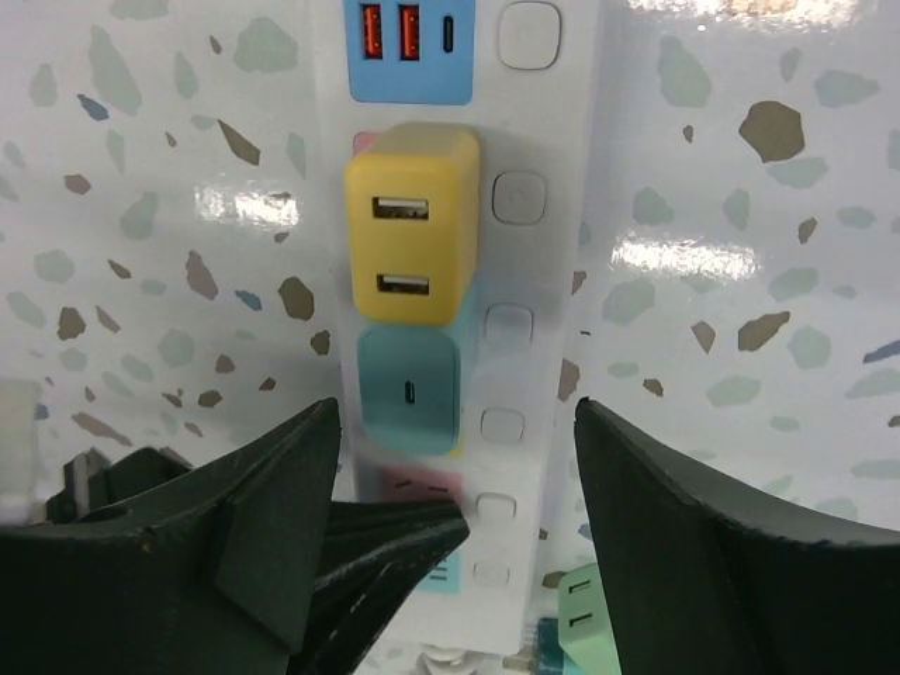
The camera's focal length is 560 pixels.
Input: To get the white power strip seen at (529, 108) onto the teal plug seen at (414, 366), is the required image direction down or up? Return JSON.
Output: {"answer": "down"}
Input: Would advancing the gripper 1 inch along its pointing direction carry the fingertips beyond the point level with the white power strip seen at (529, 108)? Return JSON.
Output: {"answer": false}
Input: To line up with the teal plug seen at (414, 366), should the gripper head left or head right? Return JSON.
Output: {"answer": "left"}
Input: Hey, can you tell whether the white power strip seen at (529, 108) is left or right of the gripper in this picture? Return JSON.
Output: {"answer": "right"}
